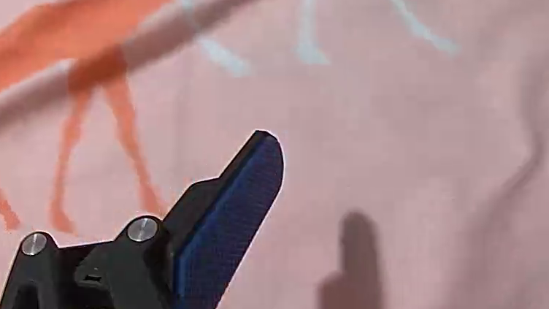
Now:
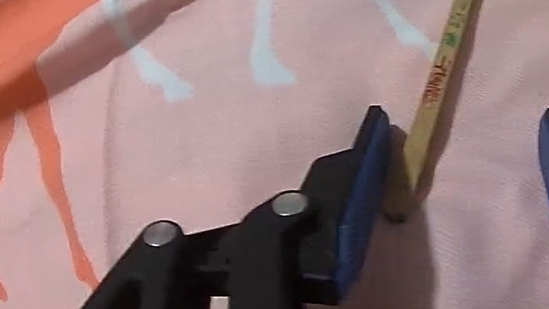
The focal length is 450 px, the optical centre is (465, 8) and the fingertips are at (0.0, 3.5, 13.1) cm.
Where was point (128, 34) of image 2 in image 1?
[198, 25]
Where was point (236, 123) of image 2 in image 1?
[285, 92]
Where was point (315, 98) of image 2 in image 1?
[346, 75]
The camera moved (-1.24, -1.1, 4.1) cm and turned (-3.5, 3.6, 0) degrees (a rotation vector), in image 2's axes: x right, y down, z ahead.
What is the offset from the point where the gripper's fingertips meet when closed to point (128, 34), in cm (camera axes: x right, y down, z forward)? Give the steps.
Match in image 1: (198, 25)
Lens distortion: too large to triangulate
Estimated depth ≈ 12.2 cm
Right of the camera ≈ -11.5 cm
Down from the camera ≈ 0.9 cm
Offset = (right, down, depth) - fingertips = (-11.5, 0.9, 12.2) - (0.0, 3.5, 13.1) = (-11.5, -2.6, -0.9) cm
Would the fingertips close on that exact spot? no
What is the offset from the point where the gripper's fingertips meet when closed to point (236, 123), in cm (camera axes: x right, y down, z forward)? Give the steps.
Match in image 1: (285, 92)
Lens distortion: too large to triangulate
Estimated depth ≈ 11.5 cm
Right of the camera ≈ -6.6 cm
Down from the camera ≈ 3.3 cm
Offset = (right, down, depth) - fingertips = (-6.6, 3.3, 11.5) - (0.0, 3.5, 13.1) = (-6.6, -0.2, -1.6) cm
Would the fingertips close on that exact spot? no
